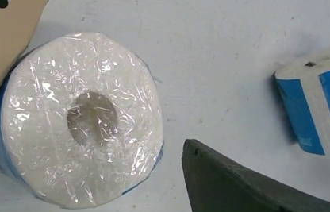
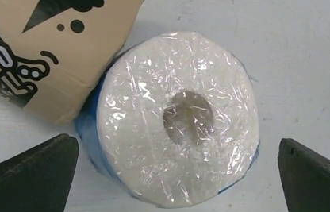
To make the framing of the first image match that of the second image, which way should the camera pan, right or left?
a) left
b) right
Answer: a)
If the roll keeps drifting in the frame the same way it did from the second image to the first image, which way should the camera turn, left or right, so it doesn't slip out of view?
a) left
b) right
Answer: a)
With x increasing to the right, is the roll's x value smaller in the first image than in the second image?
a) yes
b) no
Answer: a)
